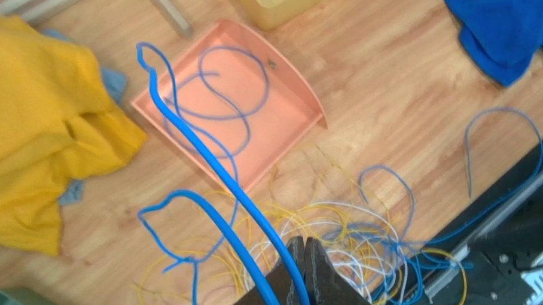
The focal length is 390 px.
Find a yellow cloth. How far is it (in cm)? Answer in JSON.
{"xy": [0, 131], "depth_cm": 37.7}
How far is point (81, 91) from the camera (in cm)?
43.0
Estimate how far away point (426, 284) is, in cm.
53.1
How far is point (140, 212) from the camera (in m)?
0.497
